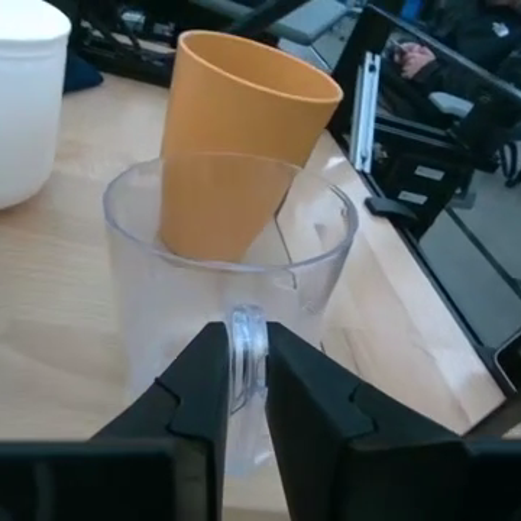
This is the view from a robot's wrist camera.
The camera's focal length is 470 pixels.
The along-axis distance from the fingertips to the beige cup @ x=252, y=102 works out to 9.4 cm.
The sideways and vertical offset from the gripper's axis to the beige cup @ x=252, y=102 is 0.8 cm right and 5.3 cm up.
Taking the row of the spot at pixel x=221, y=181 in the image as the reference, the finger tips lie below it.
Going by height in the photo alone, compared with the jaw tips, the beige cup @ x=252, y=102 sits higher.
